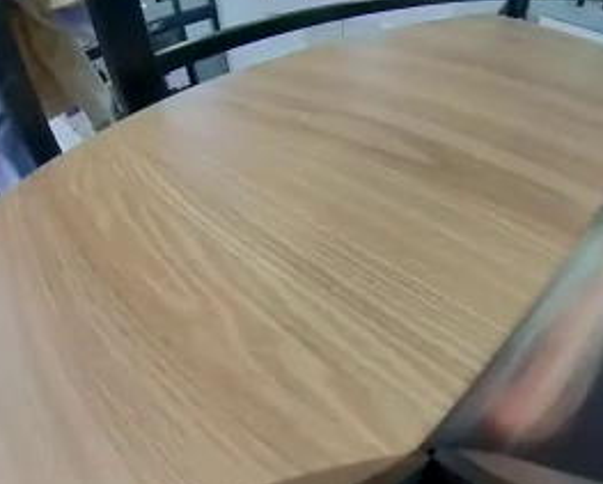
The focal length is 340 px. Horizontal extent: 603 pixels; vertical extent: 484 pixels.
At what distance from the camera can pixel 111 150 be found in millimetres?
322

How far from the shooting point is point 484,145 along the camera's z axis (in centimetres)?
23.2

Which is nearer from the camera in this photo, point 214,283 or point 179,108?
point 214,283

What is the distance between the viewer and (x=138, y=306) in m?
0.173

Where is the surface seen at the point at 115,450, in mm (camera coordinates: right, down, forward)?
(-77, 77, 122)

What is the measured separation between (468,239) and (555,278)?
0.050 m

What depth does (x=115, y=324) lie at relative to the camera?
168mm

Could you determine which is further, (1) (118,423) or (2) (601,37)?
(2) (601,37)

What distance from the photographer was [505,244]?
6.23 inches

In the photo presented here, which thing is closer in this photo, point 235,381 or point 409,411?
point 409,411

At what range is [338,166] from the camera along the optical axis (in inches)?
9.16

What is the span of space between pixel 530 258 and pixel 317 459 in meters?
0.138

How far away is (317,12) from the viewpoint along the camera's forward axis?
61.4 cm

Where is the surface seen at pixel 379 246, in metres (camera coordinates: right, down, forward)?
(0.039, 0.002, 0.172)

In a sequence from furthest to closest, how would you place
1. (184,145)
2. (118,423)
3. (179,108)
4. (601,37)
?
(601,37)
(179,108)
(184,145)
(118,423)

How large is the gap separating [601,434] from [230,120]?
1.118 feet

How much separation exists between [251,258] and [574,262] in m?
0.169

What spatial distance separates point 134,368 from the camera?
14.8 centimetres

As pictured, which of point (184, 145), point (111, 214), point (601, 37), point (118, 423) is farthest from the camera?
point (601, 37)

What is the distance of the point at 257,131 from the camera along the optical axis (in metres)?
0.290

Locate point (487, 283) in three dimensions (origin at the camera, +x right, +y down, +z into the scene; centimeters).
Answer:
(8.5, 1.9, 14.3)

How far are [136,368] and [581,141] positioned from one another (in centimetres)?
34.8

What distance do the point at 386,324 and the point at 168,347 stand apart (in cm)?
9.5
